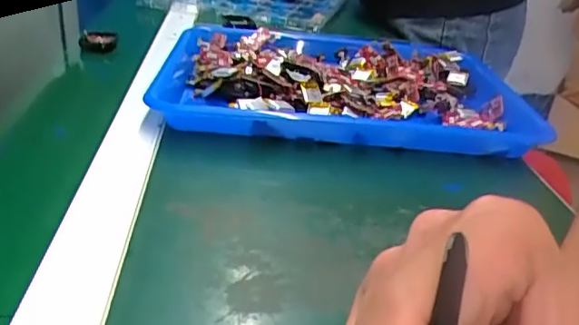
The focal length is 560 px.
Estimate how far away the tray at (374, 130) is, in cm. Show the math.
Edge pixels: (143, 96), (555, 132)
Actual size ≈ 41.0 cm
Size in pixels = √((555 - 143)² + (132 - 96)²) = 414 px
Depth = focal length · actual size / size in pixels = 560 · 41.0 / 414 = 55.5 cm
